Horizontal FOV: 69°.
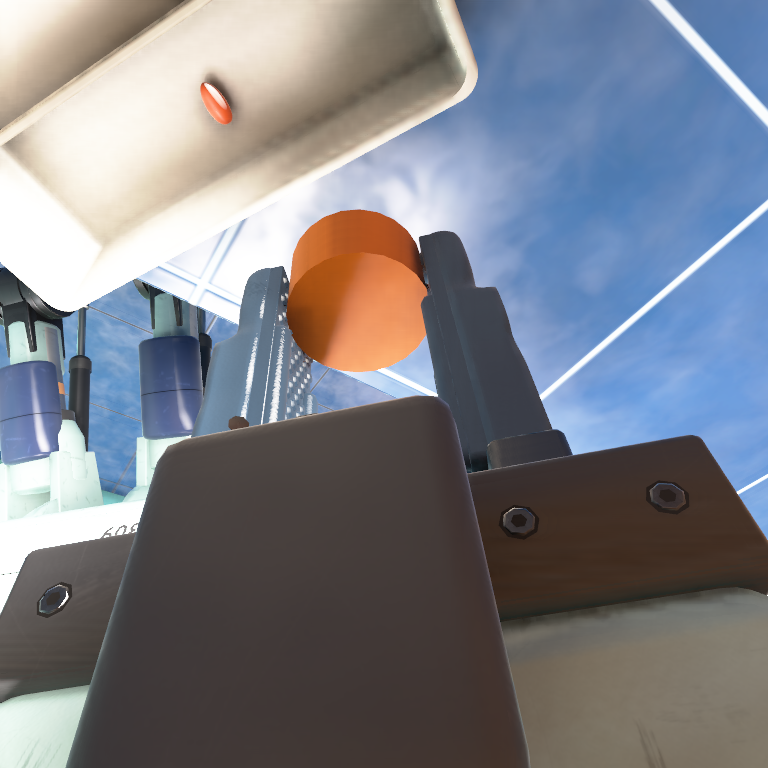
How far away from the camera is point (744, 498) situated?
42.3 cm

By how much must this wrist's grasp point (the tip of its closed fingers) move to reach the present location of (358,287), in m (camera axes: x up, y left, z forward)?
(-0.002, 0.000, -0.023)

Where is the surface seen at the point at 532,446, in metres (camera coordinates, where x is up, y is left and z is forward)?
(-0.010, -0.023, 0.086)

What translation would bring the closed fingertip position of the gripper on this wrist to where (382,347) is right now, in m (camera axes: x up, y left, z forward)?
(-0.016, -0.006, -0.010)

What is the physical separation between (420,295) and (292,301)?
3.1cm

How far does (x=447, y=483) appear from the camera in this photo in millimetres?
48

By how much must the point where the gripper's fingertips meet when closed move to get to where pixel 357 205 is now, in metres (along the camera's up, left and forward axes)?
(0.054, 0.006, 0.094)

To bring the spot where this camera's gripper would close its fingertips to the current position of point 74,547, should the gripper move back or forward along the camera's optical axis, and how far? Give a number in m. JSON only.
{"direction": "back", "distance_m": 0.077}

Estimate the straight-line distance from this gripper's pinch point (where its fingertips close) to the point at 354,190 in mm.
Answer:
107

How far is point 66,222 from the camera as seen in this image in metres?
0.240

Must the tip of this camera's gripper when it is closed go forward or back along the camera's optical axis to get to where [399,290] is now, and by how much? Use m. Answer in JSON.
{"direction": "back", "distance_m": 0.022}

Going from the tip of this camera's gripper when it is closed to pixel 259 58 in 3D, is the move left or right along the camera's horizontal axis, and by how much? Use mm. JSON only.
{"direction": "left", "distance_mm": 40}

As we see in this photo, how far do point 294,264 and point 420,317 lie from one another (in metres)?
0.035

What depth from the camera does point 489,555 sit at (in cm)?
6.6

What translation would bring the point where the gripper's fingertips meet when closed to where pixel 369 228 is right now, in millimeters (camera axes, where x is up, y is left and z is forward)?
(13, -3, -20)

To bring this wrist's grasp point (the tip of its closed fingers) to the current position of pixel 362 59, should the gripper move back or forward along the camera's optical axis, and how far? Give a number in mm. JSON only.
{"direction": "forward", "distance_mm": 52}

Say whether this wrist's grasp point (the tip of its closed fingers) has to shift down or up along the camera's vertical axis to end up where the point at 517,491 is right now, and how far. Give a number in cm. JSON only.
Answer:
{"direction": "down", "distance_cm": 3.9}

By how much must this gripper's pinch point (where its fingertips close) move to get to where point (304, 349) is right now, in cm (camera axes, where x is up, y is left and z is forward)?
(-1.6, 1.4, -1.2)

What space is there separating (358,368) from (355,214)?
0.040 m

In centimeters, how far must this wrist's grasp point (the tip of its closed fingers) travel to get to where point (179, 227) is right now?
10.1
